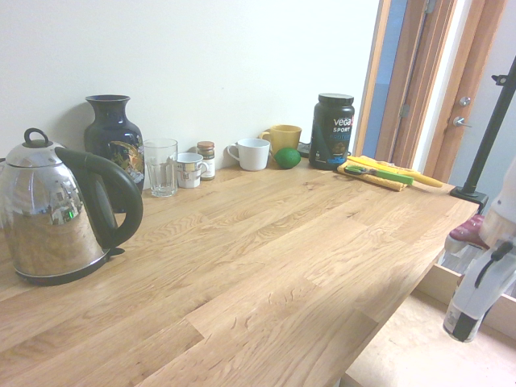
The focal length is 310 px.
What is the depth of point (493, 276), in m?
0.39
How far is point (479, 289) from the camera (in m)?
0.40
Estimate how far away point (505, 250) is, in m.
0.40
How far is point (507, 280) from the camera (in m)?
0.42
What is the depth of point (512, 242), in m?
0.40
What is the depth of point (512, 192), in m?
0.40
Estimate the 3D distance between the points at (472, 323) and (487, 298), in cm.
11.5
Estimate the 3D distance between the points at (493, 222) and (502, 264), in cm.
5.7
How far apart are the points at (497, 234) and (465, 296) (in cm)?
9.3
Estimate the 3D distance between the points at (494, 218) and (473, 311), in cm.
12.6
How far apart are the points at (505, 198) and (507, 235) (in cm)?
4.8
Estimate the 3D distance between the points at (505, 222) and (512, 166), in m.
0.07
